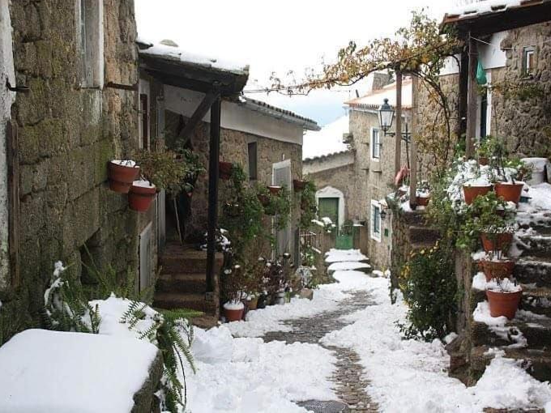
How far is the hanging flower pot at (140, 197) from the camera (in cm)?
684.8
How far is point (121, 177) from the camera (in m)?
5.957
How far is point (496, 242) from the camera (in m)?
7.000
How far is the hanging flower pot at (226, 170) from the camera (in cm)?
1050.0
